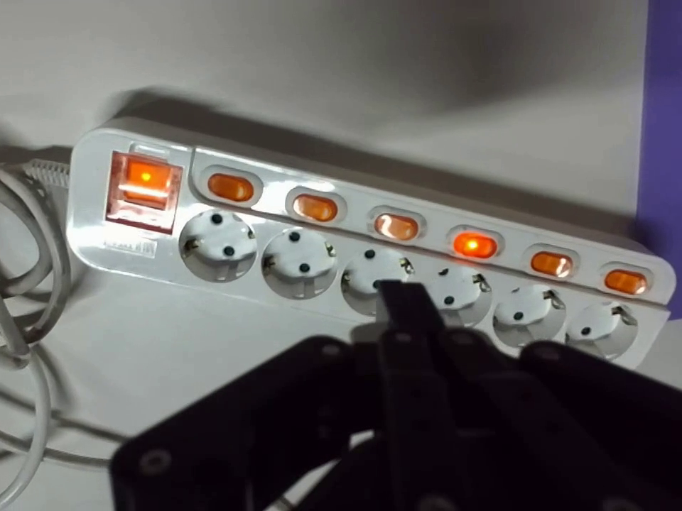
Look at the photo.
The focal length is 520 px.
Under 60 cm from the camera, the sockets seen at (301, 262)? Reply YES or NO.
YES
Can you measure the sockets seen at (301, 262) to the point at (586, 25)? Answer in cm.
18.7
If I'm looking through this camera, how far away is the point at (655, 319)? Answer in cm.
29.1
